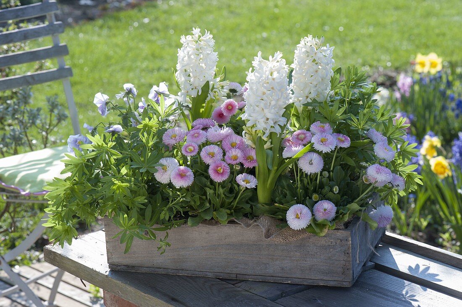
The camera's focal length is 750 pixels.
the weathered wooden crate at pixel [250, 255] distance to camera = 1.205 m
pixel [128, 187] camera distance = 1.158 m
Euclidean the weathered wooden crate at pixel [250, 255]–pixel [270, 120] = 0.237 m
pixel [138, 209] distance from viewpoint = 1.178 m
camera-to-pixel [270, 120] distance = 1.103 m
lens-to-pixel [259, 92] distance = 1.093 m
